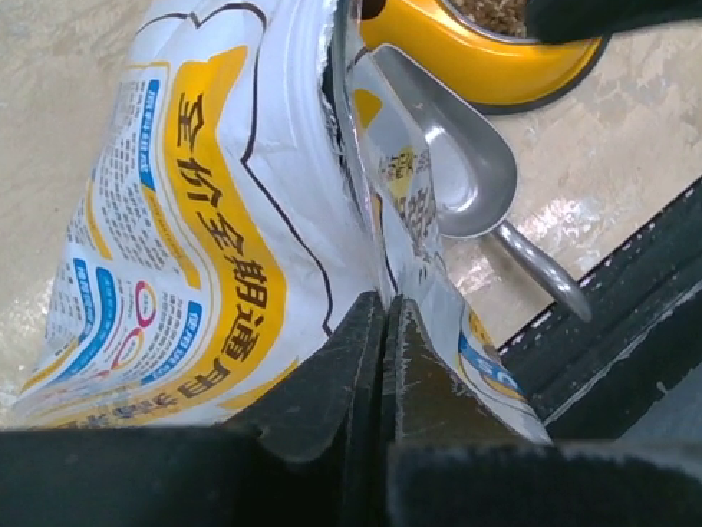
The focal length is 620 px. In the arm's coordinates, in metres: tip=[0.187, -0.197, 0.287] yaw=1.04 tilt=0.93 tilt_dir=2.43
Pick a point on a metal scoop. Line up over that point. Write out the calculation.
Metal scoop: at (473, 167)
Where the gripper would land: (311, 266)
Error right in the image ≈ 0.113 m
Error up in the image ≈ 0.070 m
Image right, in the arm's axes = (cos(yaw), sin(yaw)) = (cos(1.04), sin(1.04)) = (0.506, 0.862)
Image up, in the arm's axes = (-sin(yaw), cos(yaw)) = (-0.862, 0.506)
Move = error right × image right + error up × image up = 0.113 × (0.506, 0.862) + 0.070 × (-0.862, 0.506) = (-0.003, 0.133) m
Target = tip + move = (0.187, -0.197) + (-0.003, 0.133) = (0.184, -0.064) m
Length of the move = √((-0.003)² + 0.133²) = 0.133 m
Already lined up (within 0.02 m)? 0.133 ≥ 0.02, so no
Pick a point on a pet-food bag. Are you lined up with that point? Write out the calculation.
Pet-food bag: at (253, 203)
Where the gripper would land: (311, 266)
Error right in the image ≈ -0.032 m
Error up in the image ≈ 0.024 m
Image right, in the arm's axes = (cos(yaw), sin(yaw)) = (cos(1.04), sin(1.04)) = (0.506, 0.862)
Image up, in the arm's axes = (-sin(yaw), cos(yaw)) = (-0.862, 0.506)
Move = error right × image right + error up × image up = -0.032 × (0.506, 0.862) + 0.024 × (-0.862, 0.506) = (-0.037, -0.015) m
Target = tip + move = (0.187, -0.197) + (-0.037, -0.015) = (0.150, -0.212) m
Length of the move = √((-0.037)² + (-0.015)²) = 0.040 m
Lined up (within 0.02 m)? 0.040 ≥ 0.02, so no
